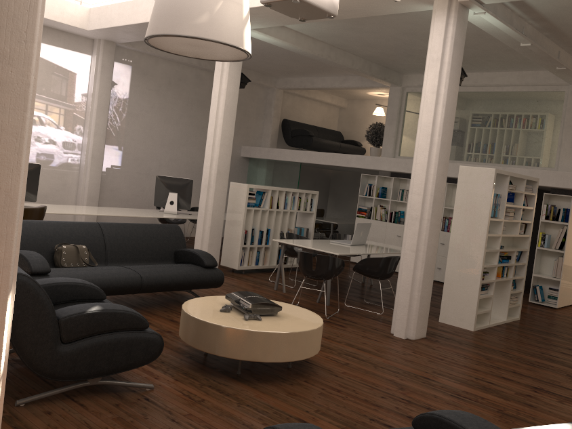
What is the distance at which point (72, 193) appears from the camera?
15197mm

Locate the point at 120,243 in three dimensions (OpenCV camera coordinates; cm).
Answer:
(-253, 44, 917)

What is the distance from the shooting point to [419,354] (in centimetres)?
811

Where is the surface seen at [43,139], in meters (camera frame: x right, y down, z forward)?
(-5.84, -1.82, 14.45)

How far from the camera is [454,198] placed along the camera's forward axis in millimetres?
15176

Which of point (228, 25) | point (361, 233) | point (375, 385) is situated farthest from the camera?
point (361, 233)

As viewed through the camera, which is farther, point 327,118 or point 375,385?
point 327,118

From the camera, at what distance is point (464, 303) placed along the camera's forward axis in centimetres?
1008

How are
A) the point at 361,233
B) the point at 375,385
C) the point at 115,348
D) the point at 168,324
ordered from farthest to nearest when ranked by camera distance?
the point at 361,233
the point at 168,324
the point at 375,385
the point at 115,348

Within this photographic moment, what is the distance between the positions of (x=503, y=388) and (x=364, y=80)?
11.8m

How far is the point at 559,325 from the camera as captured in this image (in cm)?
1136

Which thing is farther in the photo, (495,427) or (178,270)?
(178,270)

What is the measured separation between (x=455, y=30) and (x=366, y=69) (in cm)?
665

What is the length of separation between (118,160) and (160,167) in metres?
1.38

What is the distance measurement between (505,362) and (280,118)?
1369 cm

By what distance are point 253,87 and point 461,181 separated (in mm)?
10620

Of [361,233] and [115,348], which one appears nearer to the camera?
[115,348]

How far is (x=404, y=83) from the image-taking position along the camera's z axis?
53.7 ft

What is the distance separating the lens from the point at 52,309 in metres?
5.00

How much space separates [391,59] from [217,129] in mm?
5272

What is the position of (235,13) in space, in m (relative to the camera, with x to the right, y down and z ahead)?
(-0.62, -2.46, 7.28)

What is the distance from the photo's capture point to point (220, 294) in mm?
10418

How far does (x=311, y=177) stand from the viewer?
22079 mm
